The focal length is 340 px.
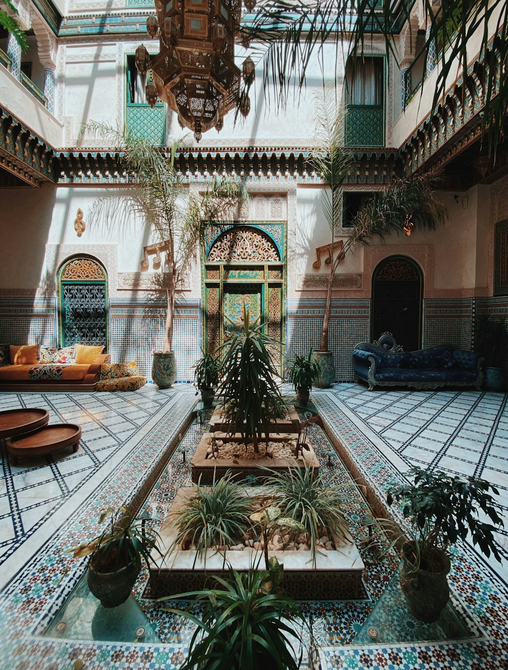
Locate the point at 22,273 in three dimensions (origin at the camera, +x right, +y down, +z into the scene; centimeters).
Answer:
(-421, -112, 615)

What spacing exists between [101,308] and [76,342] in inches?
30.8

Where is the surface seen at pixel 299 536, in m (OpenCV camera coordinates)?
(0.24, 1.05, 1.75)

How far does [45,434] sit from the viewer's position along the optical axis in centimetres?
293

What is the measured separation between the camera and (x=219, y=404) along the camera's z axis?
321cm

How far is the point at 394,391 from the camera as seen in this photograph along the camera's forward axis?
5312 mm

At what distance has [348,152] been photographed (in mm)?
5828

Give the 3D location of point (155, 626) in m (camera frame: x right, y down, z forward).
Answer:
(-0.39, 1.17, 1.35)

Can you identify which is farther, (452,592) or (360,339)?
(360,339)

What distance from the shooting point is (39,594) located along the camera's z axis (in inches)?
57.1

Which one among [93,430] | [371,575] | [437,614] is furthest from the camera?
[93,430]

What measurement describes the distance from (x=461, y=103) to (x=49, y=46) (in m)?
6.68

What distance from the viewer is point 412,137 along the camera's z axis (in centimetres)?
524

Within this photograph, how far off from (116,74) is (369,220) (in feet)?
16.9

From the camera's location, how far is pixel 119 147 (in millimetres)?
5859

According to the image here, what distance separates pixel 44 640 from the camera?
4.12 feet

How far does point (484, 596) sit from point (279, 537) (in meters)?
0.91

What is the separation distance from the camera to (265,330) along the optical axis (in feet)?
20.2

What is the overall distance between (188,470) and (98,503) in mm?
766

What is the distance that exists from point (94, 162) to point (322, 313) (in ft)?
15.9

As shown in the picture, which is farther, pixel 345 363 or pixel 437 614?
pixel 345 363

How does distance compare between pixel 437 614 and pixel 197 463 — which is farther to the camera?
pixel 197 463

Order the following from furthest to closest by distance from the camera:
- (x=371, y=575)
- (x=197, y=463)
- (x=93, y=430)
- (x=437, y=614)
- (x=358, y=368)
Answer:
1. (x=358, y=368)
2. (x=93, y=430)
3. (x=197, y=463)
4. (x=371, y=575)
5. (x=437, y=614)
